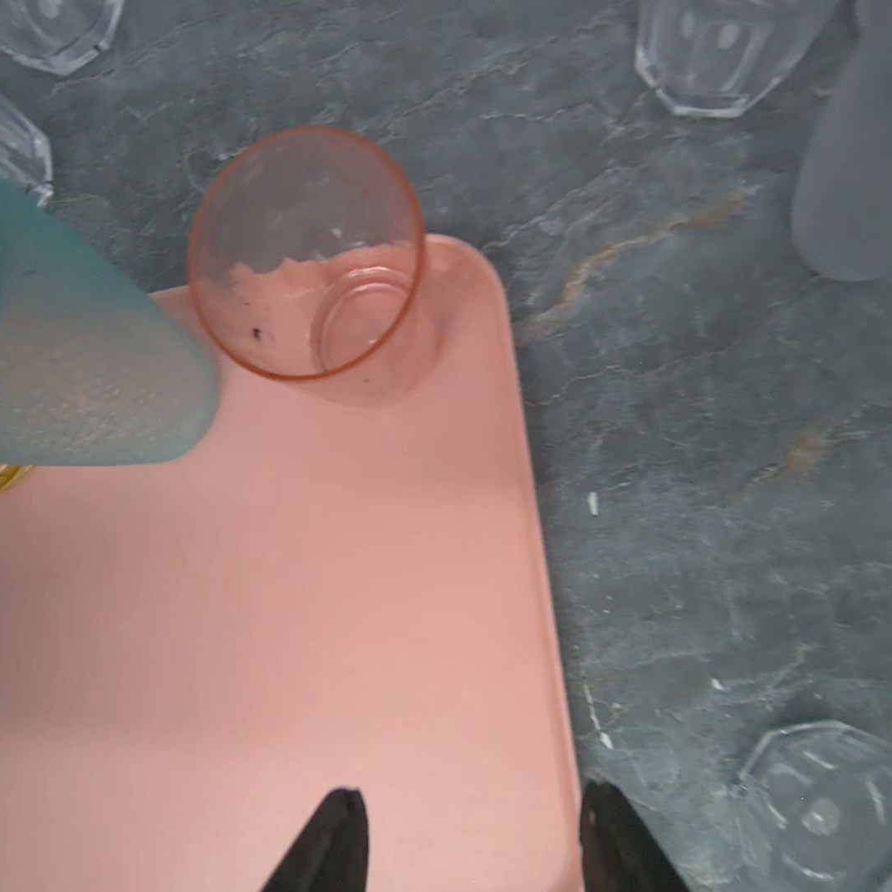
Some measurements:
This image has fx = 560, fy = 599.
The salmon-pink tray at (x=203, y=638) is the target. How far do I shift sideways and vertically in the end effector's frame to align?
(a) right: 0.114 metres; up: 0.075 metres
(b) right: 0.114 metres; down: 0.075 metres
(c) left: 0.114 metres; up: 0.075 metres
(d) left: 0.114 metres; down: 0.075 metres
d

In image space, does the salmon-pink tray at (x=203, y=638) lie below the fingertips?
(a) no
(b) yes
a

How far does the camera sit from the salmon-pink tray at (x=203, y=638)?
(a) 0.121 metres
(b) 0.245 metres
b

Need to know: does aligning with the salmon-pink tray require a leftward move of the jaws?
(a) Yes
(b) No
a

